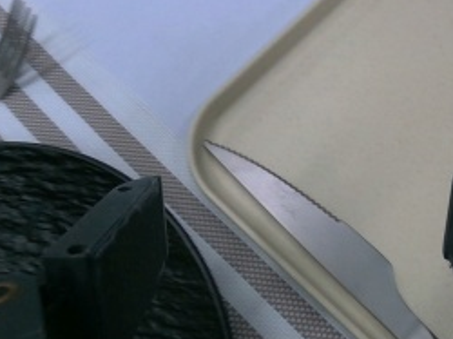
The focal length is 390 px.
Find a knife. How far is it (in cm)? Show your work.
Position in the image: (318, 232)
Opposite edges: (335, 274), (366, 241)
Size in the image = √((366 - 335)² + (274 - 241)²) = 45 px
Actual size ≈ 2.0 cm
Depth = focal length × actual size / size in the image = 390 × 2.0 / 45 = 17.3 cm
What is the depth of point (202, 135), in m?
0.19
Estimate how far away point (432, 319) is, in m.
0.16
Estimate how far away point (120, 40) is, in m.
0.21
